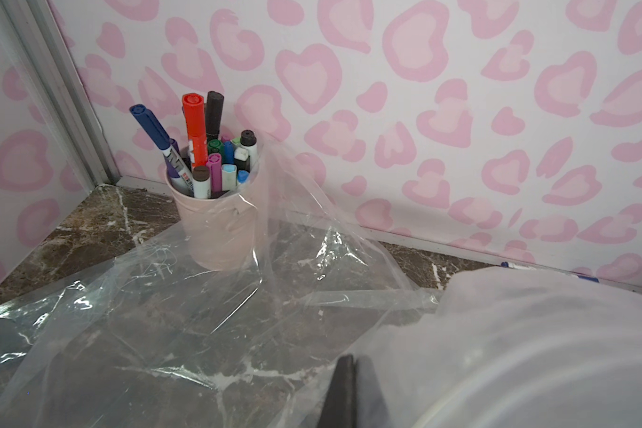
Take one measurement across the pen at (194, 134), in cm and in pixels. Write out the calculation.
Actual size ≈ 6.4 cm
Endpoints: (192, 93), (197, 166)
Size in pixels = √((197 - 192)² + (166 - 93)²) = 73 px
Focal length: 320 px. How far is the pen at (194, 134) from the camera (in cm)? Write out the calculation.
Depth = focal length · actual size / size in pixels = 320 · 6.4 / 73 = 28.1 cm
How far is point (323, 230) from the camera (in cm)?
44.9
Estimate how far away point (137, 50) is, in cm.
35.6
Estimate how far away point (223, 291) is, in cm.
36.4
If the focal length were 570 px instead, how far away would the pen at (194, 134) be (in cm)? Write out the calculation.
Depth = focal length · actual size / size in pixels = 570 · 6.4 / 73 = 50.0 cm
